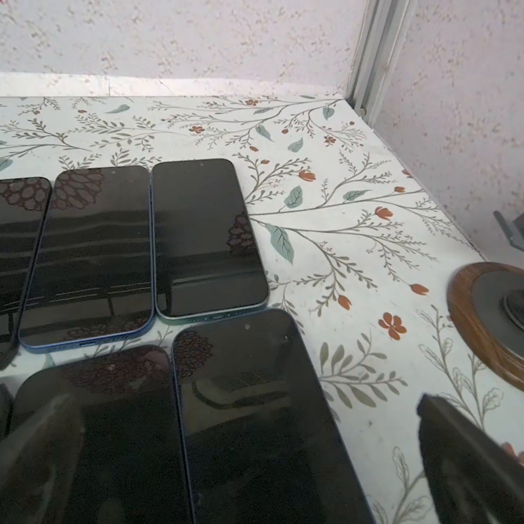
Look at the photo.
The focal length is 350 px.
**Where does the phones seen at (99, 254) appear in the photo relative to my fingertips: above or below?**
above

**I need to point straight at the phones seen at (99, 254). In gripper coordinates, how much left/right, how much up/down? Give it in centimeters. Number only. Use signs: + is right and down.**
-9.7, 3.8

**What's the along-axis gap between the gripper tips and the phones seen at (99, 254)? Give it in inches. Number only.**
5.3

